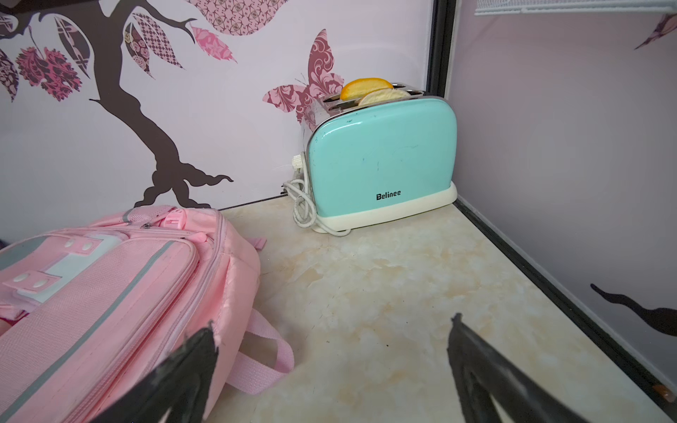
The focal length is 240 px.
Input: Pixel [243, 89] or pixel [335, 246]: which one is farther away from the camera?
Output: pixel [243, 89]
Input: Tell me how far into the scene pixel [179, 220] sits, measured from the camera. Answer in cm. Number only.
Output: 38.8
Input: Farther one, pixel [237, 303] or pixel [315, 242]?
Output: pixel [315, 242]
Input: Camera distance of pixel [438, 381] in cm? Number only.
Output: 24.8
